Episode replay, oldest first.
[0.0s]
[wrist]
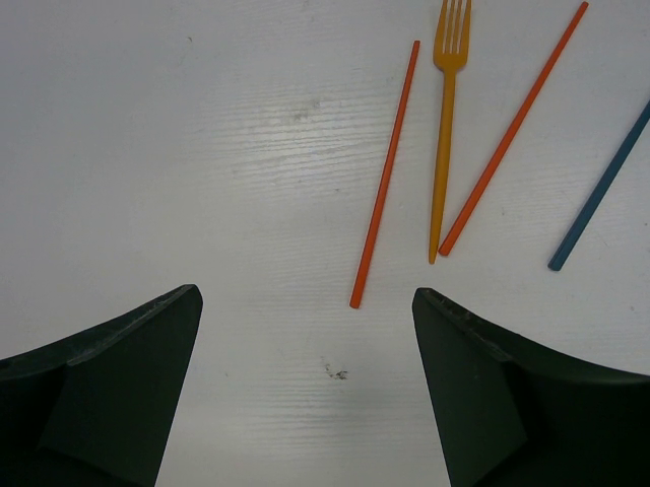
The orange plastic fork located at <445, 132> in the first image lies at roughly 26.5 centimeters from the camera.
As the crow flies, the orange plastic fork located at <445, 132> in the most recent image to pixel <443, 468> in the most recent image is 23.0 centimeters.
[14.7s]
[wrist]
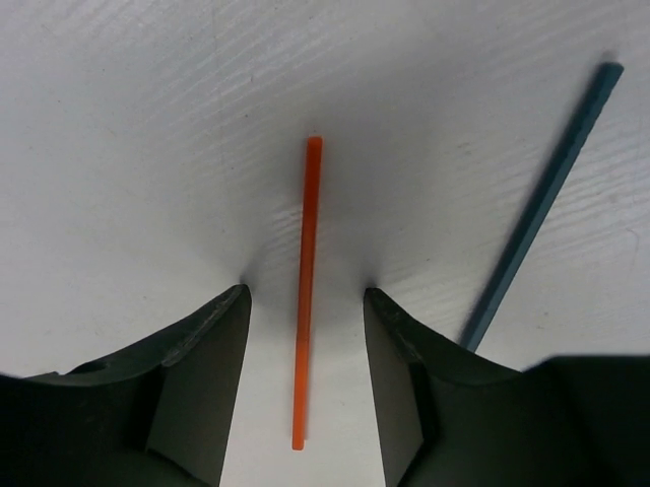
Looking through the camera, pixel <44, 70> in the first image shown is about 30.6 centimeters away.
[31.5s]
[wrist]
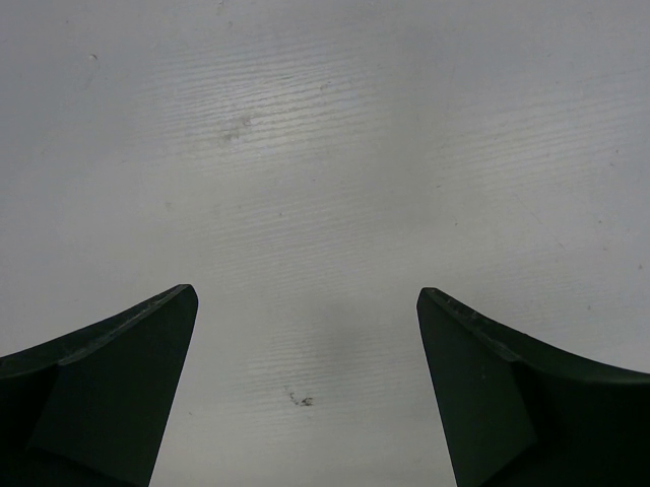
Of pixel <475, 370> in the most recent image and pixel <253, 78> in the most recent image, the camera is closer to pixel <475, 370> in the most recent image.
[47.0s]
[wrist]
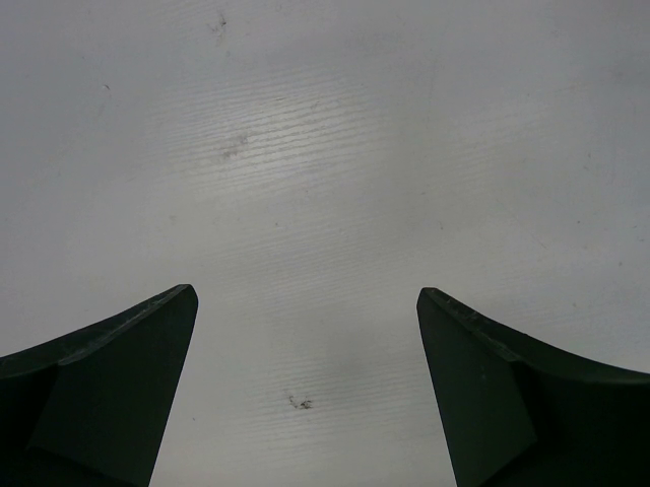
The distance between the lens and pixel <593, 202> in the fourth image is 25.8 centimeters.
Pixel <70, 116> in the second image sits 10.9 centimeters from the camera.
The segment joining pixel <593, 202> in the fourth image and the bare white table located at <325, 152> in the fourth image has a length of 18.0 centimeters.
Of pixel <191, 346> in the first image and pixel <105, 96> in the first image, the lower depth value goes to pixel <191, 346> in the first image.
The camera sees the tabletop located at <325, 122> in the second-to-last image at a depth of 25.1 centimeters.
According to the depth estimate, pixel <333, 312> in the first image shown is 28.0 centimeters from the camera.
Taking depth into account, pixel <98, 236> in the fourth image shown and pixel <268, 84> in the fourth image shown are 16.7 centimeters apart.
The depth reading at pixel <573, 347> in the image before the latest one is 25.8 centimeters.
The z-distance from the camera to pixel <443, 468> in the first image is 27.2 centimeters.
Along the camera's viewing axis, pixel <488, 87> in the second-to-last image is 24.1 centimeters out.
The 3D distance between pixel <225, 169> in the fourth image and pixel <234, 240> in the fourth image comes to 5.0 centimeters.
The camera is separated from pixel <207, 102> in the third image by 25.4 centimeters.
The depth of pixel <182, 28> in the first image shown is 29.2 centimeters.
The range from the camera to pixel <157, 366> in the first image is 11.3 centimeters.
